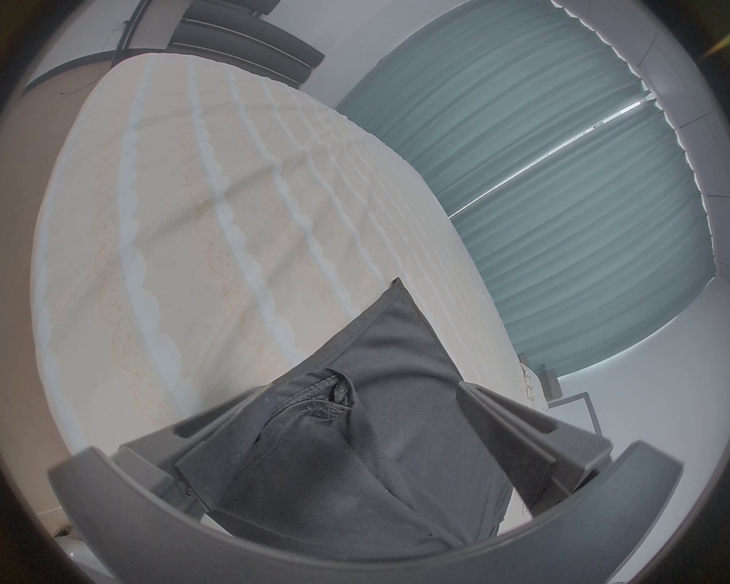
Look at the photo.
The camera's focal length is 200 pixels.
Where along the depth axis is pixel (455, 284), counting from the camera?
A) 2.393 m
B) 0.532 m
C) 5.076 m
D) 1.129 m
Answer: B) 0.532 m
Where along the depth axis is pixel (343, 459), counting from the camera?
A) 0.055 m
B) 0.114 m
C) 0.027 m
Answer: B) 0.114 m
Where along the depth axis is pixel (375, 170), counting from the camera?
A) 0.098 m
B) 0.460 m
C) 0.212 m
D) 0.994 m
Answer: B) 0.460 m
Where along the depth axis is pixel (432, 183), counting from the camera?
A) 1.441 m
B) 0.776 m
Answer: A) 1.441 m
